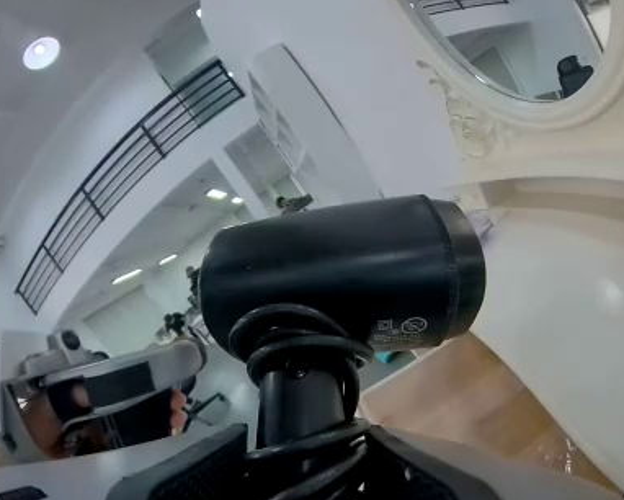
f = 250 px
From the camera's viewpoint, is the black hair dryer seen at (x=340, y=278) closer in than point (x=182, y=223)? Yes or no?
Yes
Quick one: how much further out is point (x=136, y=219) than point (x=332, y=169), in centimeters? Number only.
196
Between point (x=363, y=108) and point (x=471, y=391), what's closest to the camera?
point (x=471, y=391)
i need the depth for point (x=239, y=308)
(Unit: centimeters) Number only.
10
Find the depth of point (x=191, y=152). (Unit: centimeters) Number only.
345
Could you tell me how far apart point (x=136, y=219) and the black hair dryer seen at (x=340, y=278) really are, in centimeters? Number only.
435
